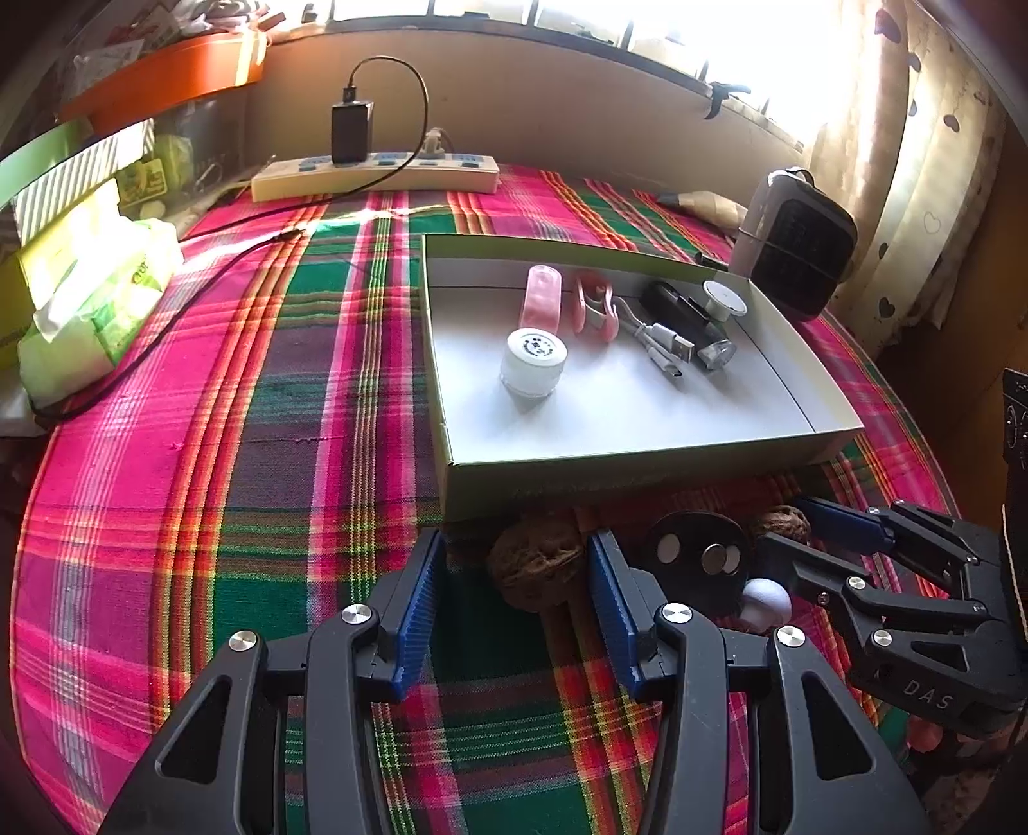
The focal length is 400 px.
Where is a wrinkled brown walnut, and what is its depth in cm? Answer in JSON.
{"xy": [537, 557], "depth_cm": 10.8}
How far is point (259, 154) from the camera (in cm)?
36.4
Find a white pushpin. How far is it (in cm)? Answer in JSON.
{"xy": [765, 601], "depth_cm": 11.3}
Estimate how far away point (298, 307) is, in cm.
18.7
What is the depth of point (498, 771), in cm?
8.6
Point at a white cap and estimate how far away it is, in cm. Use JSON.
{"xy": [533, 354], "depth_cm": 16.3}
